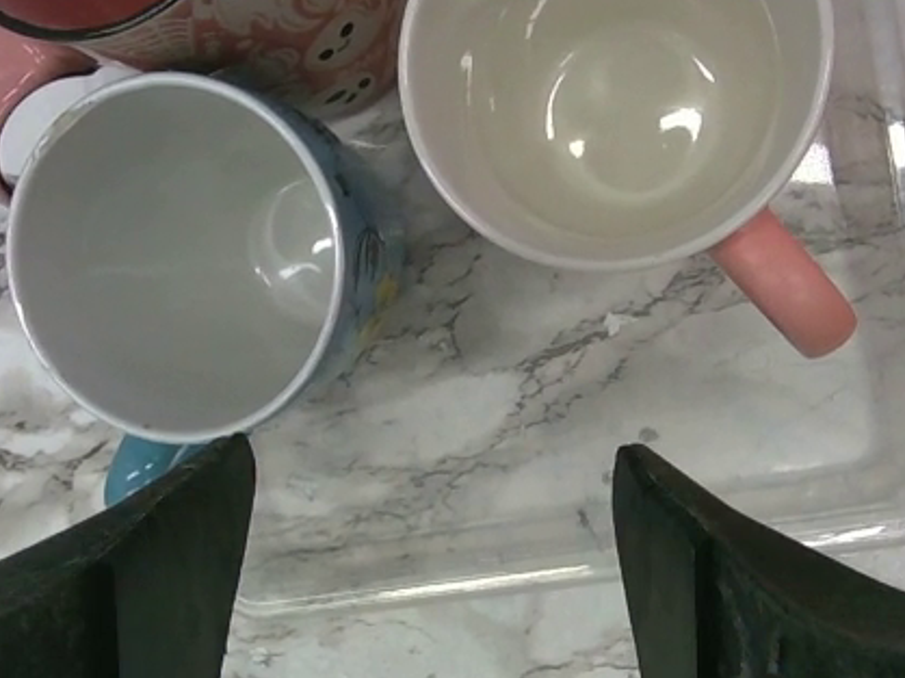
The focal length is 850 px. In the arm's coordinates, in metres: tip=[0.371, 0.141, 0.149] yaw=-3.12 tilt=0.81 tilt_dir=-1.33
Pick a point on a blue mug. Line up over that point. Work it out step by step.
Blue mug: at (206, 250)
Going straight down, the gripper lands at: (539, 381)
Gap right in the image ≈ -0.093 m
Gap up in the image ≈ 0.044 m
Image right, in the arm's axes = (cos(yaw), sin(yaw)) = (cos(-3.12), sin(-3.12)) = (-1.000, -0.022)
Image up, in the arm's axes = (-sin(yaw), cos(yaw)) = (0.022, -1.000)
Move = gap right × image right + gap up × image up = -0.093 × (-1.000, -0.022) + 0.044 × (0.022, -1.000) = (0.094, -0.042) m
Goal = tip + move = (0.371, 0.141) + (0.094, -0.042) = (0.465, 0.099) m
Distance to move = √(0.094² + (-0.042)²) = 0.103 m
Lined up to begin with (within 0.02 m)? 0.103 ≥ 0.02, so no
